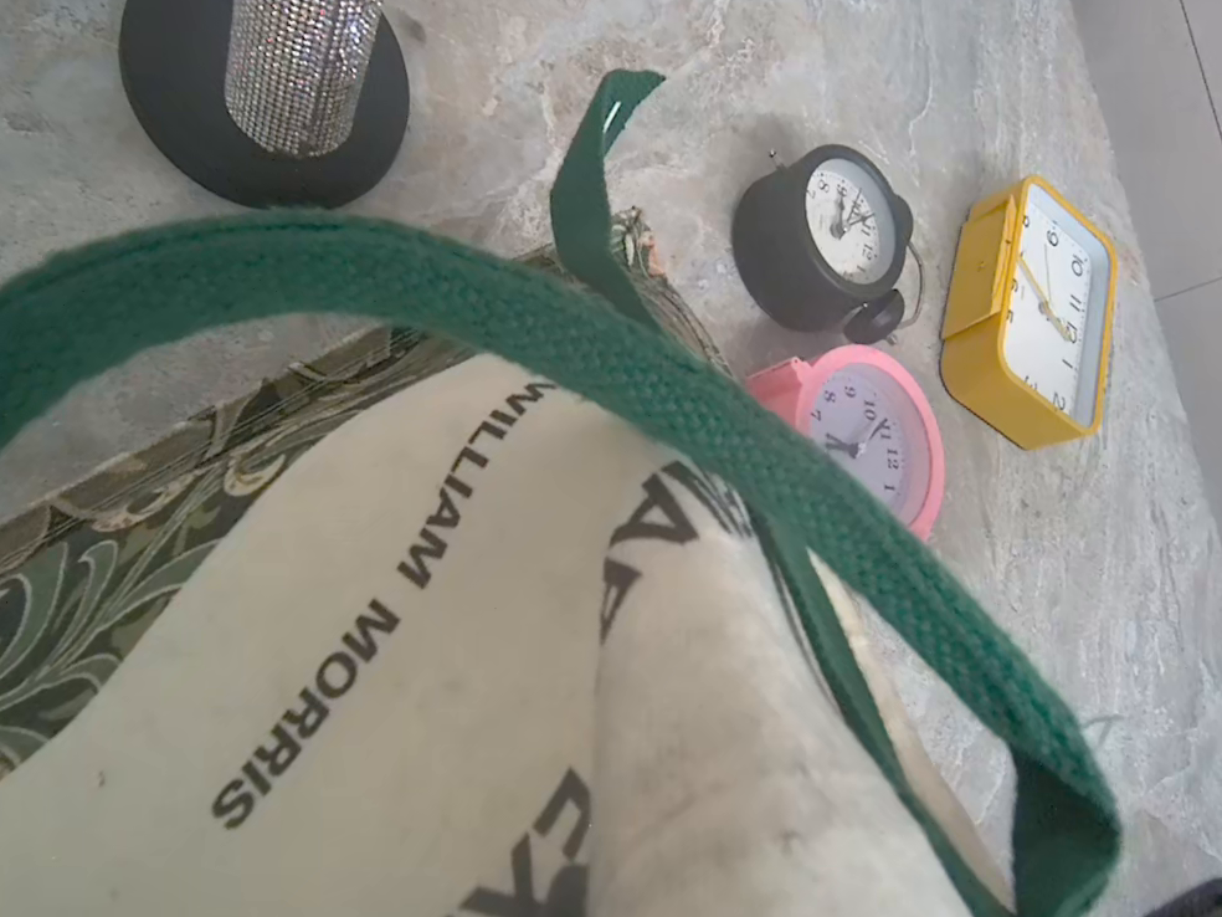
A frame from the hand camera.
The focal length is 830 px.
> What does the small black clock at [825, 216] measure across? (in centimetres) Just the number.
10.2
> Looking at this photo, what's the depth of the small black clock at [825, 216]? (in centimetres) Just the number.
45.0
